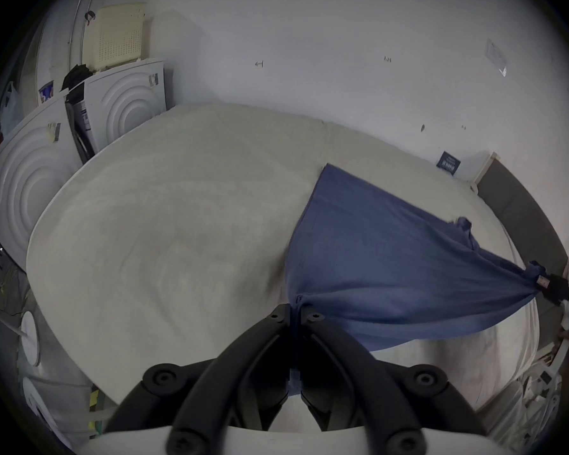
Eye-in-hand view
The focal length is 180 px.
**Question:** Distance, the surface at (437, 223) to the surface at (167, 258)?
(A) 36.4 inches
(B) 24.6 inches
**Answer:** (B) 24.6 inches

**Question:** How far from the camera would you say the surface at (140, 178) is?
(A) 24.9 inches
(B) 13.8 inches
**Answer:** (B) 13.8 inches

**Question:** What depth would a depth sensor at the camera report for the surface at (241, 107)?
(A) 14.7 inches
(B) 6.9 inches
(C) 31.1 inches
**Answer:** (C) 31.1 inches

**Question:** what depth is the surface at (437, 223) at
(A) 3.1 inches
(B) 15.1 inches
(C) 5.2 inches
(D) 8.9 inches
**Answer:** (B) 15.1 inches

